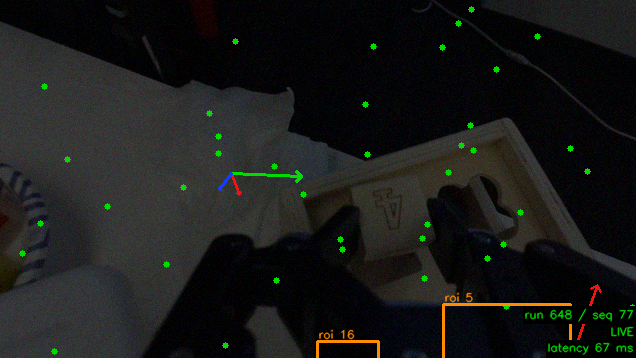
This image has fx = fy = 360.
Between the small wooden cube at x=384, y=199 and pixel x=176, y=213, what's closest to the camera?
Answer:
the small wooden cube at x=384, y=199
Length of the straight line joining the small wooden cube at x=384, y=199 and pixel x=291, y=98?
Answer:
approximately 0.22 m
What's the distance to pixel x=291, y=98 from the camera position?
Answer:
approximately 0.36 m
